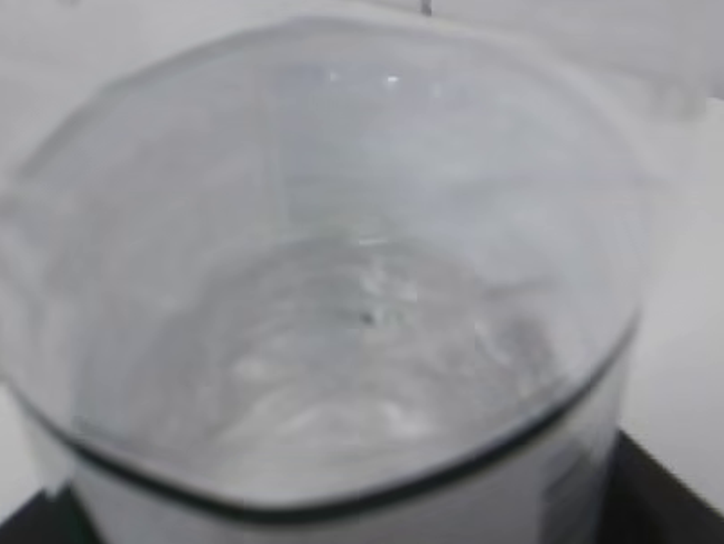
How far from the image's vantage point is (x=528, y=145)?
0.344m

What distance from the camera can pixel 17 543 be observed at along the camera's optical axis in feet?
0.276

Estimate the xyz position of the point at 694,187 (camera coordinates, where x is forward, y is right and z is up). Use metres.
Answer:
(0.314, 0.117, 0.030)

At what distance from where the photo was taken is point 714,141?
338 mm

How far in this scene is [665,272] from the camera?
27.5 centimetres

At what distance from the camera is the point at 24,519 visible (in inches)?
3.49

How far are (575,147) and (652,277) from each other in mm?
90

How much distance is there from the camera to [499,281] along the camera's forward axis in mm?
284

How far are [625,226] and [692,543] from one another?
0.240 m

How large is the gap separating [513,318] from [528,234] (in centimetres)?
4.5

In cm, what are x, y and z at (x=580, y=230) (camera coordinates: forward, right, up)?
(30.9, 7.6, 1.4)

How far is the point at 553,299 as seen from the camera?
28.2 cm

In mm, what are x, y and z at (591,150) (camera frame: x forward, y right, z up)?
(345, 89, 47)

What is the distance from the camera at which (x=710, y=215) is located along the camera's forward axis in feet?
0.974

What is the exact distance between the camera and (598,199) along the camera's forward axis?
32.2cm
